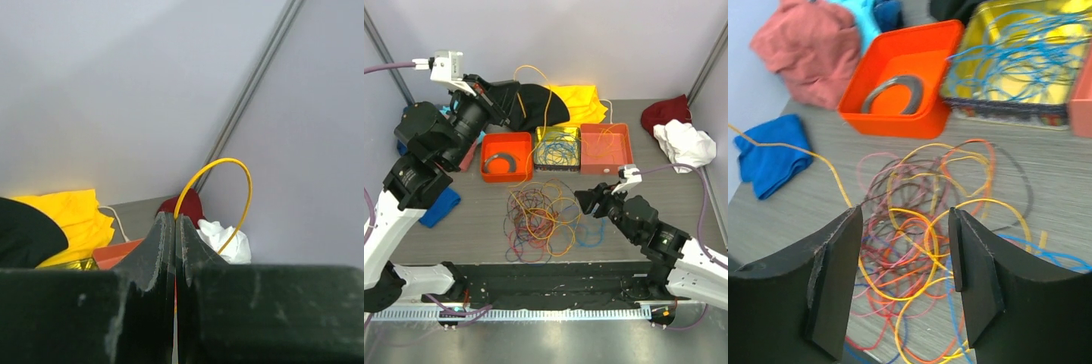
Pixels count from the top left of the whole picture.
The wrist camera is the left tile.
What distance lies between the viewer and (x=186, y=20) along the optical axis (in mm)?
649

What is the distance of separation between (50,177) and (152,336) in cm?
73.9

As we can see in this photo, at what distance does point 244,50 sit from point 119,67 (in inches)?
14.26

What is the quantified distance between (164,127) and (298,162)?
38.2 cm

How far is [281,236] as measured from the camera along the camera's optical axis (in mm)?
878

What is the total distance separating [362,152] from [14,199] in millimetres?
826

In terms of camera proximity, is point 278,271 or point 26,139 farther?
point 26,139

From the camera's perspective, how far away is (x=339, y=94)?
28.27 inches

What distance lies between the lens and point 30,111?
1.939 ft

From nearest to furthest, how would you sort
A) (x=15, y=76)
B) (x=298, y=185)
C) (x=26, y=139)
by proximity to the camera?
(x=15, y=76) → (x=26, y=139) → (x=298, y=185)

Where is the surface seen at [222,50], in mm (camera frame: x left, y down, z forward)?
(-104, -337, 762)

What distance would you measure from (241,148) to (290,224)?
282 millimetres

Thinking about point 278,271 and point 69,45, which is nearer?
point 278,271

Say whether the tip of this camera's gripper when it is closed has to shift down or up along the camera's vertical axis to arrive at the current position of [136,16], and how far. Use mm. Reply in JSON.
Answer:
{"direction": "up", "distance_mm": 345}

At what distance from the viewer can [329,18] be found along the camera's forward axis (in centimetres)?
72.1

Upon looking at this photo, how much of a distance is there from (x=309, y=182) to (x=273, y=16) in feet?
1.47

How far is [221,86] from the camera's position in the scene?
85.1 centimetres

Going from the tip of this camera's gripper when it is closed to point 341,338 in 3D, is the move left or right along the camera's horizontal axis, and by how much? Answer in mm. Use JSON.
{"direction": "right", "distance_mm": 20}

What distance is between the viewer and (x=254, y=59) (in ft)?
2.78

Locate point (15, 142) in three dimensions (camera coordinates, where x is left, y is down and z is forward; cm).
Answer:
(34.7, -8.3, 61.6)

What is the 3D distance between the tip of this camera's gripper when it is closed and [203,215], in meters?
0.91

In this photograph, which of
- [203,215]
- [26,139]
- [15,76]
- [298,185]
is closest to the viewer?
[15,76]

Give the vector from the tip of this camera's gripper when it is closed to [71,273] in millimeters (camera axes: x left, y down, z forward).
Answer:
(9, -9, -116)

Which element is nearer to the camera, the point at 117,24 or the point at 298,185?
the point at 117,24

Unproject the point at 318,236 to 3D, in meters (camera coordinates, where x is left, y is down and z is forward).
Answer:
(-0.365, 0.145, 0.790)

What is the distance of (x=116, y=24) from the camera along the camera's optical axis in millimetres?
573

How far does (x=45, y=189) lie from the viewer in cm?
74.5
